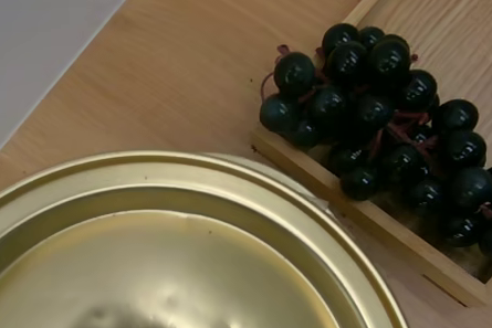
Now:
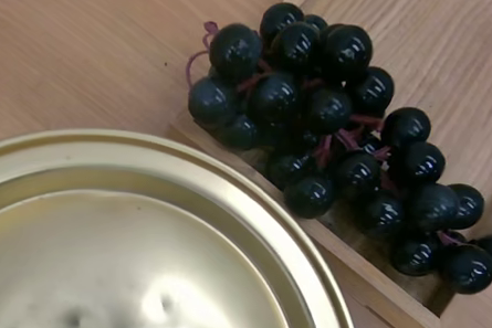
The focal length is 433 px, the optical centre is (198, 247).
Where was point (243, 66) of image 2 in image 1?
[299, 85]
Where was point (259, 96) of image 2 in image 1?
[315, 106]
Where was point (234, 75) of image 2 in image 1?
[292, 92]
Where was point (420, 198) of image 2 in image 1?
[457, 179]
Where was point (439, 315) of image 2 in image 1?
[485, 281]
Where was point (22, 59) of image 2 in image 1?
[144, 89]
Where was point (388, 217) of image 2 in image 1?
[430, 196]
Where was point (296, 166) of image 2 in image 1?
[353, 157]
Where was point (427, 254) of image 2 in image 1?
[469, 228]
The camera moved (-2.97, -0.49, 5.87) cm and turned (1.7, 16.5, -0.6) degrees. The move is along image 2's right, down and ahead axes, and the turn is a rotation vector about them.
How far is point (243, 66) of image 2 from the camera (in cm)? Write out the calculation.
Match in image 1: (299, 85)
Lens distortion: small
With the camera's turn undone = (299, 85) rotated by (-1.7, -16.5, 0.6) degrees = (174, 104)
Parallax in x = 174 - 243 = -69 px
Pixels from centre = 174 - 198 = -24 px
Depth = (focal length * move right - pixels from centre * move ahead) / parallax = (433 * (-2.97) - (-24) * 5.87) / (-69) = (-1286.01 - (-140.88)) / (-69) = -1145.13 / (-69) = 16.6 cm
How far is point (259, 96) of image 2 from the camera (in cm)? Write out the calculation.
Match in image 1: (315, 106)
Lens distortion: small
With the camera's turn undone = (315, 106) rotated by (-1.7, -16.5, 0.6) degrees = (188, 125)
Parallax in x = 188 - 259 = -71 px
Pixels from centre = 188 - 198 = -10 px
Depth = (focal length * move right - pixels from centre * move ahead) / parallax = (433 * (-2.97) - (-10) * 5.87) / (-71) = (-1286.01 - (-58.7)) / (-71) = -1227.31 / (-71) = 17.3 cm
